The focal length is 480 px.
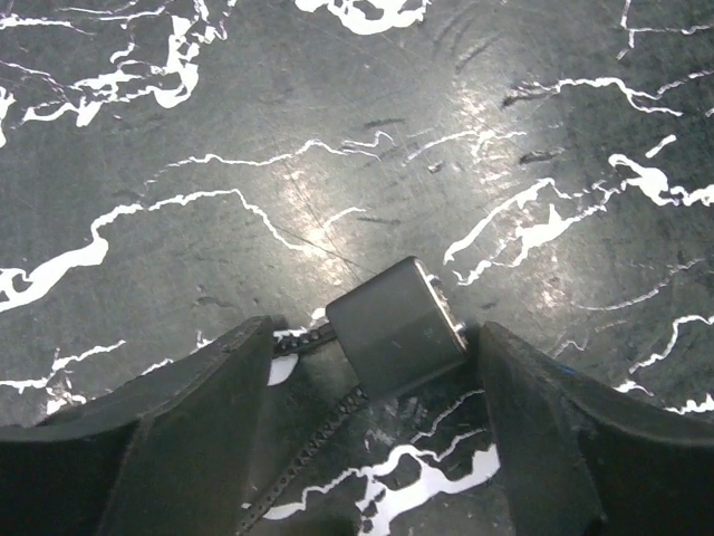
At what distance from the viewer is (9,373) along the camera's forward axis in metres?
0.164

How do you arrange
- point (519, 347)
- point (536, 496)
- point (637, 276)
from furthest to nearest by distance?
1. point (637, 276)
2. point (519, 347)
3. point (536, 496)

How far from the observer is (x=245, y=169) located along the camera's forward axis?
16.2 cm

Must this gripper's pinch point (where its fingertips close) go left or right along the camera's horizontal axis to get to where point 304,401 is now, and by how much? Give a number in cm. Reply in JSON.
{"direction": "left", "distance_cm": 2.2}

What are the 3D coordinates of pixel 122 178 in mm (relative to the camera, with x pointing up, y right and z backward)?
(30, -78, -165)

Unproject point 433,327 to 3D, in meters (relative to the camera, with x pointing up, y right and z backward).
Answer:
(-0.016, 0.021, -0.131)

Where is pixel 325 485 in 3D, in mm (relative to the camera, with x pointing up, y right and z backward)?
(-70, -10, -155)

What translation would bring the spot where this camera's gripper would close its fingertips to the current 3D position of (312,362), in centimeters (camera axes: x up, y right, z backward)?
(-1.1, -1.9, -0.8)

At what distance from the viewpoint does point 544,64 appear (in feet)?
0.514

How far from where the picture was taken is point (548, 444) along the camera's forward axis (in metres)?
0.085

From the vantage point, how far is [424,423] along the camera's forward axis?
0.153m

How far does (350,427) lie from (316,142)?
93 millimetres

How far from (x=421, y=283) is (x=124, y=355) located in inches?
3.99

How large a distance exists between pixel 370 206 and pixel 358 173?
0.011 m

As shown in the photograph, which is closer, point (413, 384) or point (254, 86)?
point (413, 384)

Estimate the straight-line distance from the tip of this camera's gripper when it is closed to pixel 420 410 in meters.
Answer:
0.031

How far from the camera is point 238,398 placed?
0.114 m

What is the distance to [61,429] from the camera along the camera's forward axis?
0.223 ft

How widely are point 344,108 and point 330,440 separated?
108 millimetres

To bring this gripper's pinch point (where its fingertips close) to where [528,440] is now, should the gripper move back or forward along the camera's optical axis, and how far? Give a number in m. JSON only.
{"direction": "back", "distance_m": 0.053}

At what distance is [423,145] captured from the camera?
15.8 centimetres

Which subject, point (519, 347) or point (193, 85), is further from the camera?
point (193, 85)

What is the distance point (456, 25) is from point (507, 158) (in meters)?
0.048

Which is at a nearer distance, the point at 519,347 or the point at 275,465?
the point at 519,347

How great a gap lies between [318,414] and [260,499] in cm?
3.3

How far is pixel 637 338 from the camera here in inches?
5.90

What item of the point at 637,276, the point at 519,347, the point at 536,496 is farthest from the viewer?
the point at 637,276
